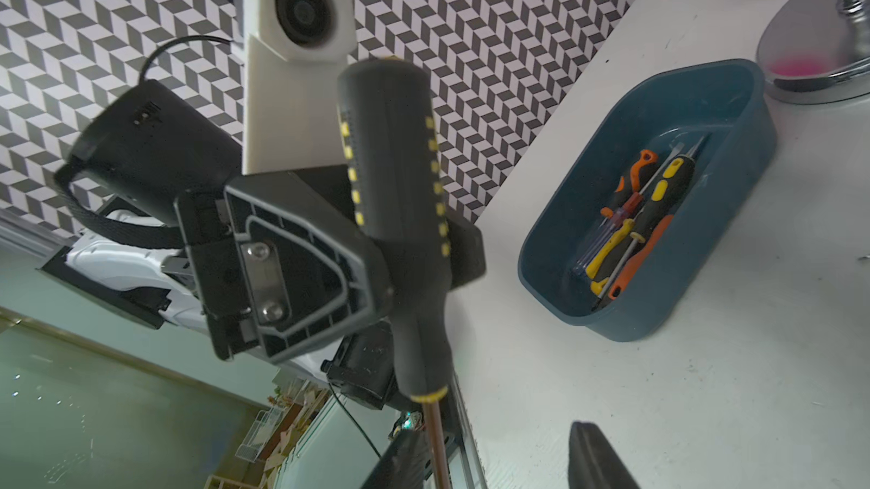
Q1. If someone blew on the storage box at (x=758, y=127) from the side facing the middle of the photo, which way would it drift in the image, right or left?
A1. right

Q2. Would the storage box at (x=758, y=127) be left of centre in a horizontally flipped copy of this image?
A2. yes

